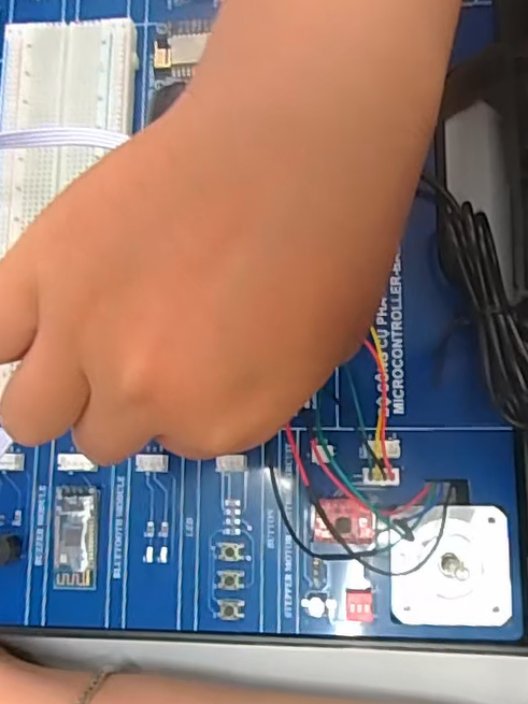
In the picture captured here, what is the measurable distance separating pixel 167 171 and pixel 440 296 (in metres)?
0.137

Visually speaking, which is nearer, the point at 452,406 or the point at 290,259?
the point at 290,259

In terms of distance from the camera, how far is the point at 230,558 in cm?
23.5

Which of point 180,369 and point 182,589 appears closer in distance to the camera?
point 180,369

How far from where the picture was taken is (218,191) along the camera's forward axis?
14.1cm

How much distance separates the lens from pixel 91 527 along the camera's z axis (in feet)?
0.790

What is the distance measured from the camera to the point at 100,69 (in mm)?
271

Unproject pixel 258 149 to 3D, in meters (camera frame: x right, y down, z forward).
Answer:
(-0.001, -0.042, 0.139)

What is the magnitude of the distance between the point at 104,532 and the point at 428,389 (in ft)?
0.442

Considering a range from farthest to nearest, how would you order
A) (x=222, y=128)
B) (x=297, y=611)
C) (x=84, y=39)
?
(x=84, y=39) → (x=297, y=611) → (x=222, y=128)

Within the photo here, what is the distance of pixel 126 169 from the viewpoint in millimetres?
150

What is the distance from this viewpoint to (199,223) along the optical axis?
0.469ft

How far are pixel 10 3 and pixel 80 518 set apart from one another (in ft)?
0.745

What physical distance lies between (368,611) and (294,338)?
0.412ft

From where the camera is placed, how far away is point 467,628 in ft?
0.736

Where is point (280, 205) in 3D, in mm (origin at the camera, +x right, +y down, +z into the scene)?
(4, -31, 141)

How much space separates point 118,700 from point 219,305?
16.3 centimetres

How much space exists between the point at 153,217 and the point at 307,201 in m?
0.034

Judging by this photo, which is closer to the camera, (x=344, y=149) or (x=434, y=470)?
(x=344, y=149)

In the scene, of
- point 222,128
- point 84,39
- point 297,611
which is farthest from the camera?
point 84,39

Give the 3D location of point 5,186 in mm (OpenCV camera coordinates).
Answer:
(-105, -67, 267)

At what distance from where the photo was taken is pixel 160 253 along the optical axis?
145mm

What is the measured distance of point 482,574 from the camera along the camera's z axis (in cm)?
22.7
